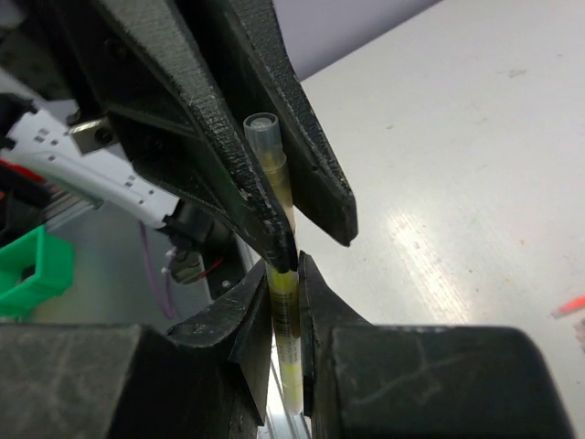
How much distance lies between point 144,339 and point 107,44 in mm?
102

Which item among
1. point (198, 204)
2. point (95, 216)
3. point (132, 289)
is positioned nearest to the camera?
point (198, 204)

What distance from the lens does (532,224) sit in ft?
1.544

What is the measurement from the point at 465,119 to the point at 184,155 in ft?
1.870

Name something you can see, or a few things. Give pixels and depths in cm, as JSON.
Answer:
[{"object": "cap", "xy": [268, 146], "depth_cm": 8.1}, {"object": "thin yellow pen", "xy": [286, 316], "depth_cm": 8.3}, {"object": "small red-orange stick", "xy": [569, 304], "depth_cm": 41.7}]

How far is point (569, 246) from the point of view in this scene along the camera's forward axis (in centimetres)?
44.4

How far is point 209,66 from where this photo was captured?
97mm

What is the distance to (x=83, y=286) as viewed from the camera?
70.6 centimetres

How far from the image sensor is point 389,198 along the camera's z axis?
0.561 meters

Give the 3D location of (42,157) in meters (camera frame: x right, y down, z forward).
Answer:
(-0.290, -0.067, 0.399)

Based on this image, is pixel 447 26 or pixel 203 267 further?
pixel 447 26

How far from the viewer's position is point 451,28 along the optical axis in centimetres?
67.2

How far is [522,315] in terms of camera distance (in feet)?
1.407

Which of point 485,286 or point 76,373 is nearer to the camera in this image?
point 76,373

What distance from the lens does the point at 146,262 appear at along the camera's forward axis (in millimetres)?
650

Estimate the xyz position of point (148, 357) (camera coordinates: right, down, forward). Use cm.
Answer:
(-1.4, 1.3, 3.2)

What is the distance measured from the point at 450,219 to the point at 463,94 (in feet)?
0.762

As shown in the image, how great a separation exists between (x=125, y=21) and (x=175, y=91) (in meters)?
0.019
